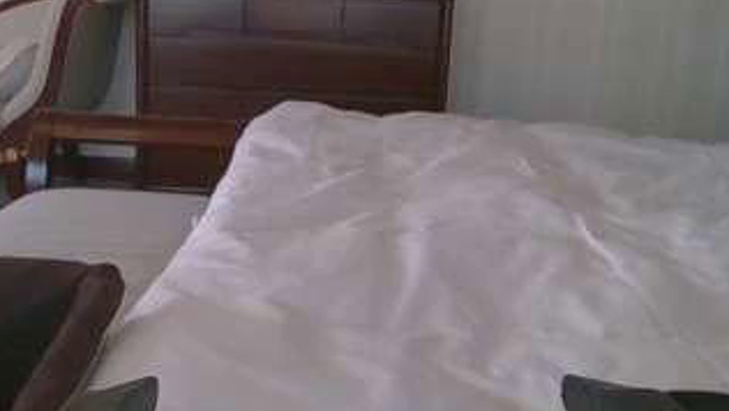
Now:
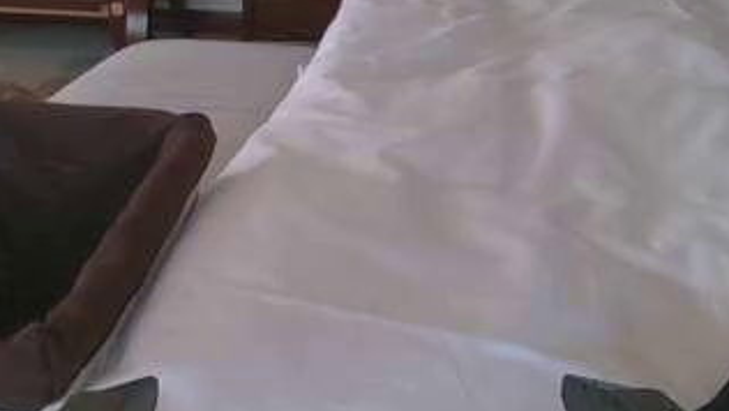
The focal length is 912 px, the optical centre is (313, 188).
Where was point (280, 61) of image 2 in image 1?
[171, 209]
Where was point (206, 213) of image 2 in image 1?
[117, 349]
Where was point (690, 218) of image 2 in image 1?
[524, 348]
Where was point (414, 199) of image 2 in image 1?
[295, 336]
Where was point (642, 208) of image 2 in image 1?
[486, 341]
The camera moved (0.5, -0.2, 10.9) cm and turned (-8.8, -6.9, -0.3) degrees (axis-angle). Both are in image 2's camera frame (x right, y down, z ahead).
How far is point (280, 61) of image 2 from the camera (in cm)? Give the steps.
Match in image 1: (171, 209)
Lens distortion: small
Corrected for the turn = (171, 209) rotated by (8.8, 6.9, 0.3) degrees = (282, 68)
Shift in y = 68 - 61 = 7 px, too small to triangulate
Depth by eye ≈ 158.3 cm
